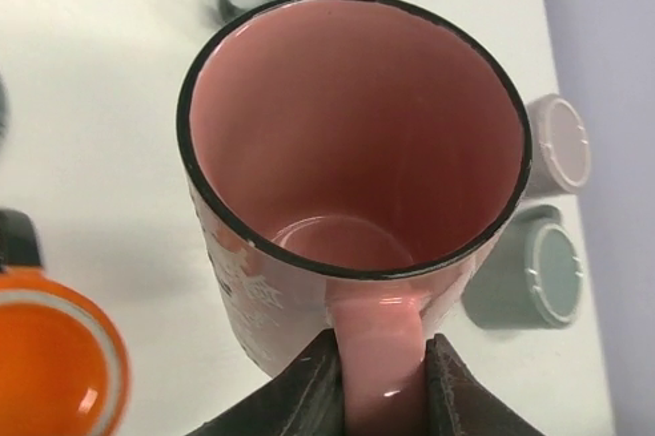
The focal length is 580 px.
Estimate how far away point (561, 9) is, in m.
0.817
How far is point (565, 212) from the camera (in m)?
0.740
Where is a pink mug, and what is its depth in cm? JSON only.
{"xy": [356, 125], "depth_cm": 18.0}
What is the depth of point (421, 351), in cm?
12.3
